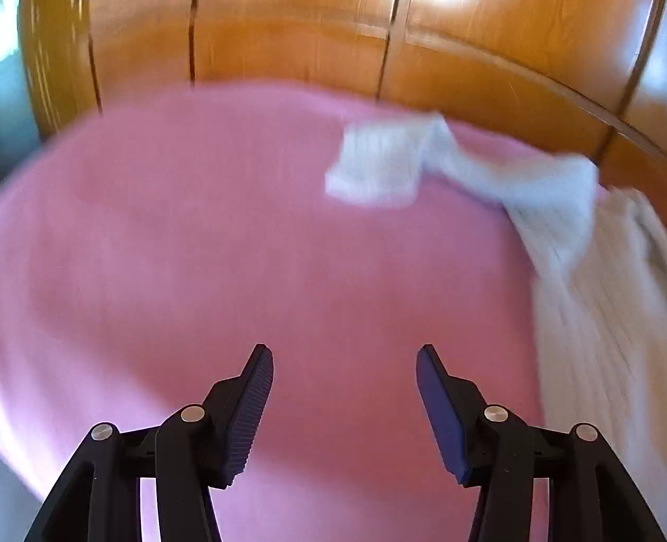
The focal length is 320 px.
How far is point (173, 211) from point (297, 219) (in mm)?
119

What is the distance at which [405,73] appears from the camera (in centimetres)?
46.5

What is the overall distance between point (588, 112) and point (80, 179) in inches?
29.87

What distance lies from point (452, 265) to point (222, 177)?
0.801 feet

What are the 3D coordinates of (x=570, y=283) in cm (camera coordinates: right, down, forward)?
(23.9, 1.3, 26.4)

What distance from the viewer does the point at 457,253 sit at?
288mm

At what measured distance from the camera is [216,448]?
6.7 centimetres

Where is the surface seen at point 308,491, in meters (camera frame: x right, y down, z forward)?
(-0.015, 0.122, 0.149)

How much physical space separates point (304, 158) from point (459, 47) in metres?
0.335

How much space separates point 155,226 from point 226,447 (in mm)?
249

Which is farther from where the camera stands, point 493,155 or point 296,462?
point 493,155

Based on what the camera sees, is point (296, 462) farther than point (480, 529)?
Yes

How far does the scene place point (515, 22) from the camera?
333 millimetres

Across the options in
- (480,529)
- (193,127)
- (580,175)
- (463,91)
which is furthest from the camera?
(463,91)

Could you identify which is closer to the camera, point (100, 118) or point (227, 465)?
point (227, 465)

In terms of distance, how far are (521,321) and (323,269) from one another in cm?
17.4

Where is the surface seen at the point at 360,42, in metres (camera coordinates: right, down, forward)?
(0.042, -0.391, 0.450)

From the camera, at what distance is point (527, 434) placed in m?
0.063

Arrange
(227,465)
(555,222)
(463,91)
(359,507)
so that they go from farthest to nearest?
(463,91) → (555,222) → (359,507) → (227,465)

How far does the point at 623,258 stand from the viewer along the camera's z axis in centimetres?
27.5

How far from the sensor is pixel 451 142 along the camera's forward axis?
0.345 metres

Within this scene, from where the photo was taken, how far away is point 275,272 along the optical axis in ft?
0.812

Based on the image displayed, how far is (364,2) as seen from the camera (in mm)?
394
